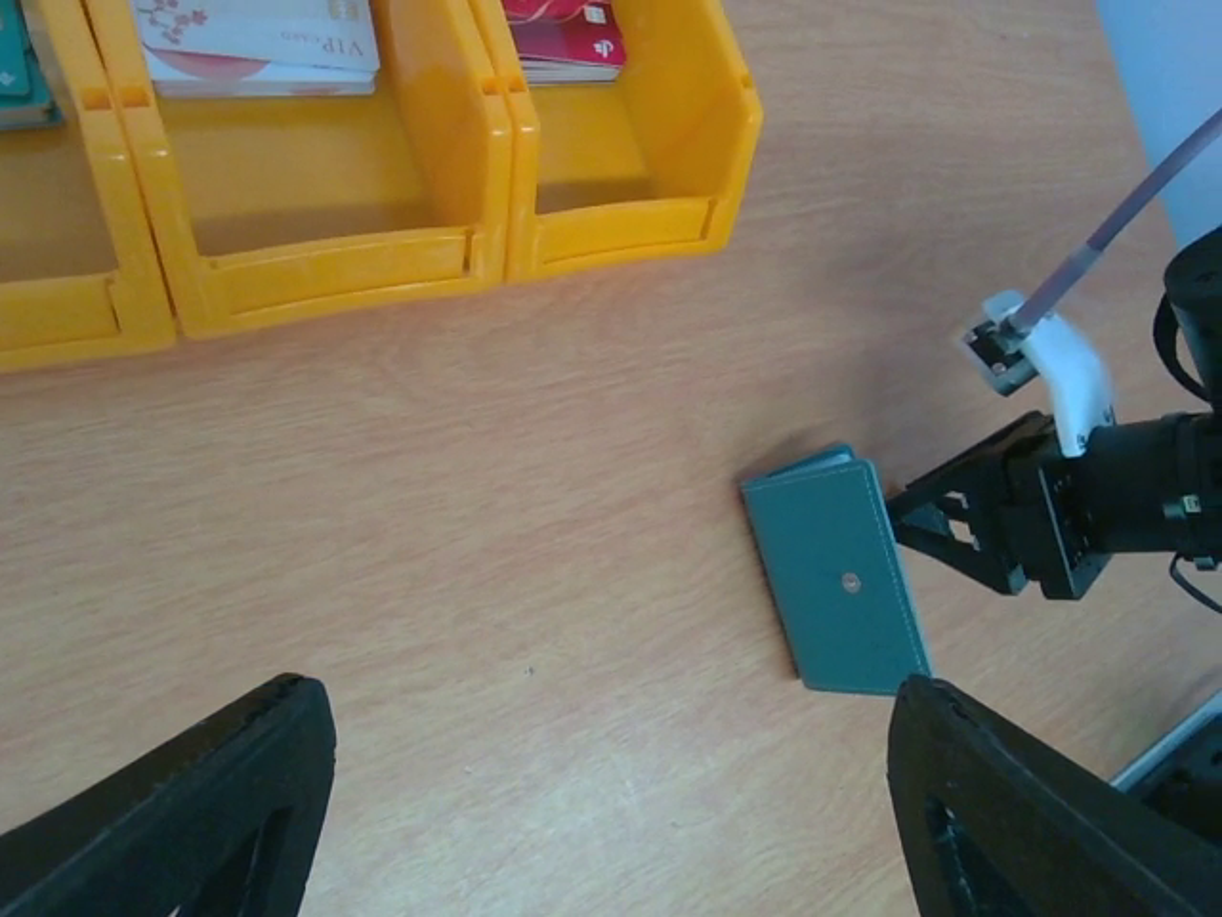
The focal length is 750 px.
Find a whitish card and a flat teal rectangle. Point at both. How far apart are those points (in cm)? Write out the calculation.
Whitish card: at (258, 39), depth ≈ 28.9 cm
Flat teal rectangle: at (841, 595), depth ≈ 33.6 cm
Gap in the image plane ≈ 33.1 cm
Depth gap = 33.6 - 28.9 = 4.7 cm
Straight-line distance = sqrt(gap in the image plane^2 + depth gap^2) = sqrt(33.1^2 + 4.7^2) = 33.4 cm
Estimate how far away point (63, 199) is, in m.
0.267
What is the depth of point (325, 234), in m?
0.305
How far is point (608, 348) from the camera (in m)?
0.358
